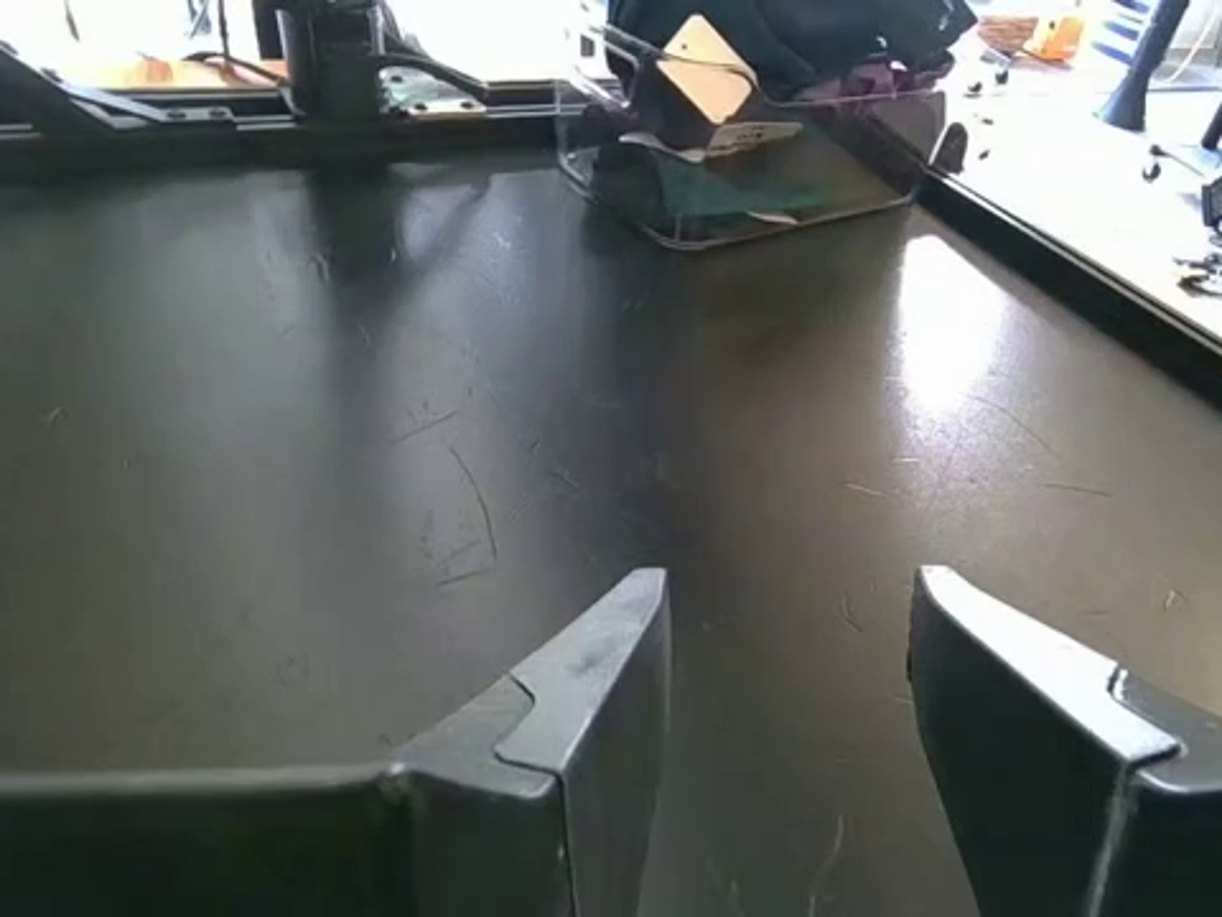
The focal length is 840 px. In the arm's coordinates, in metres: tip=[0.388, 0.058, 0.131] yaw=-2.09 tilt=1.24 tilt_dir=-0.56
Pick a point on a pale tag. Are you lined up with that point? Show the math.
Pale tag: pixel (701, 72)
Where the gripper would land, going straight down: below the image
Offset right in the image ~ -0.016 m
Offset up in the image ~ 0.388 m
Image right, in the arm's axes = (cos(yaw), sin(yaw)) = (cos(-2.09), sin(-2.09)) = (-0.496, -0.868)
Image up, in the arm's axes = (-sin(yaw), cos(yaw)) = (0.868, -0.496)
Move = offset right * image right + offset up * image up = -0.016 * (-0.496, -0.868) + 0.388 * (0.868, -0.496) = (0.345, -0.179) m
Goal = tip + move = (0.388, 0.058) + (0.345, -0.179) = (0.733, -0.121) m
Length of the move = sqrt(0.345**2 + (-0.179)**2) = 0.389 m
Lined up (within 0.02 m)? 0.389 >= 0.02, so no
